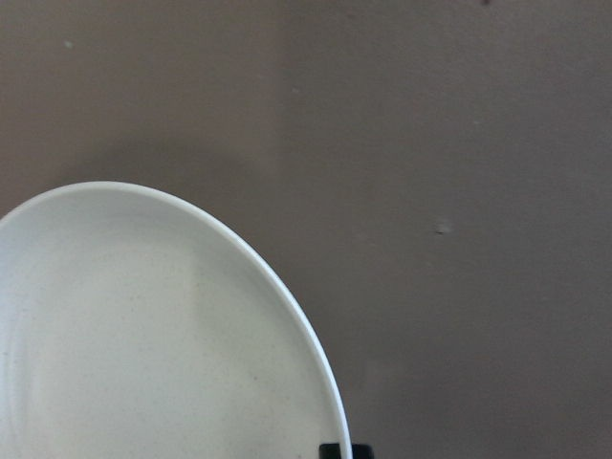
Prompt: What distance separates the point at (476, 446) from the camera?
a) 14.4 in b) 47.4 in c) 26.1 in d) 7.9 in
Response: d

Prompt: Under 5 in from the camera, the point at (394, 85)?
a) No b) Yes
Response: a

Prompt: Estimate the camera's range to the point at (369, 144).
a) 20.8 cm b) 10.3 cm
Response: a

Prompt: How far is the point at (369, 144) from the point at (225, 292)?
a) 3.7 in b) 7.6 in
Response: a

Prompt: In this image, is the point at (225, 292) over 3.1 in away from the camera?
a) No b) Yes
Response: b

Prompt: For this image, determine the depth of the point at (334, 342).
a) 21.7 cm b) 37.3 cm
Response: a

